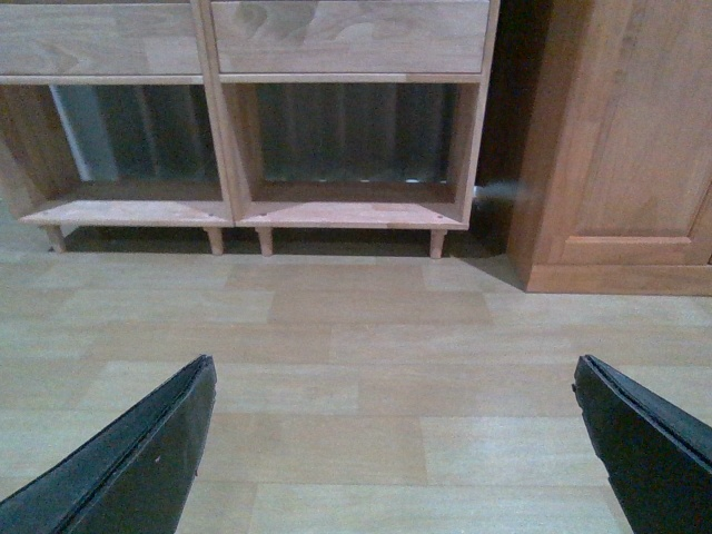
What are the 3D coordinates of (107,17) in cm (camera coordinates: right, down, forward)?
(-50.5, -51.7, 88.9)

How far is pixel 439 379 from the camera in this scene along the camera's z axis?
32.60 inches

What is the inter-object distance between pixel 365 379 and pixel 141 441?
77.7 centimetres

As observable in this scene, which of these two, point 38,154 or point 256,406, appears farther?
point 38,154

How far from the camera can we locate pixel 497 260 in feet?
3.85

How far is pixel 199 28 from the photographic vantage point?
35.07 inches

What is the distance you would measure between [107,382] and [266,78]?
68.8 centimetres

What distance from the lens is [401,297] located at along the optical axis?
1039 mm

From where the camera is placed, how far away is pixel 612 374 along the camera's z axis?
0.09m

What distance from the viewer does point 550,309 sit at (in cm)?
100.3

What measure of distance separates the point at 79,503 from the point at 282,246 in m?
1.16

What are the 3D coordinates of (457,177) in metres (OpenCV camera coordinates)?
(0.262, -0.246, 1.145)

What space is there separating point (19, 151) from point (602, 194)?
136.9cm

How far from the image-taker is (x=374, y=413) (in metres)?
0.76

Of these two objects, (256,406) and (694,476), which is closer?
(694,476)

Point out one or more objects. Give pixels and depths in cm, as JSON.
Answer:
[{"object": "darker cabinet", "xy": [622, 135], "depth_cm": 88.6}]

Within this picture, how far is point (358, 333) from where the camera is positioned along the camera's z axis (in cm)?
93.7

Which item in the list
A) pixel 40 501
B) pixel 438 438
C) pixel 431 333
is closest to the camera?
pixel 40 501
